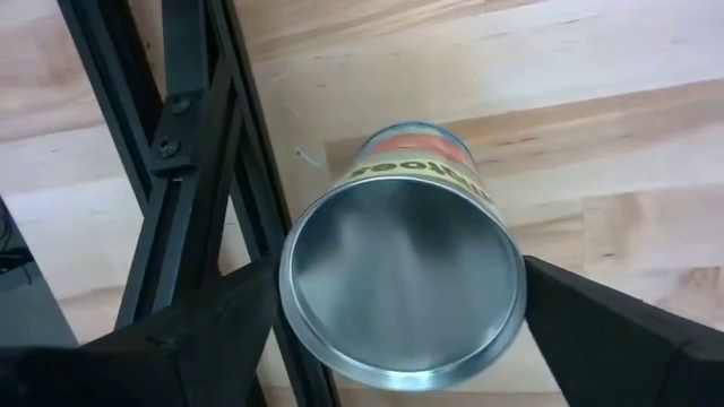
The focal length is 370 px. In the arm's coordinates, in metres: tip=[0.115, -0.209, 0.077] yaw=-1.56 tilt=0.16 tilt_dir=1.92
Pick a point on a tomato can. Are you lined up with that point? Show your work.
Tomato can: pixel (402, 287)
Going straight down, the gripper lands at: (399, 263)
Offset right in the image: about 0.001 m
Offset up in the image: about -0.008 m
Image right, in the arm's axes = (cos(yaw), sin(yaw)) = (cos(-1.56), sin(-1.56)) = (0.011, -1.000)
Image up, in the arm's axes = (-sin(yaw), cos(yaw)) = (1.000, 0.011)
Move = offset right * image right + offset up * image up = 0.001 * (0.011, -1.000) + (-0.008) * (1.000, 0.011) = (-0.008, -0.001) m
Target = tip + move = (0.115, -0.209) + (-0.008, -0.001) = (0.107, -0.210) m
Distance to move = sqrt((-0.008)^2 + (-0.001)^2) = 0.008 m
Lined up (within 0.02 m)? 0.008 < 0.02, so yes
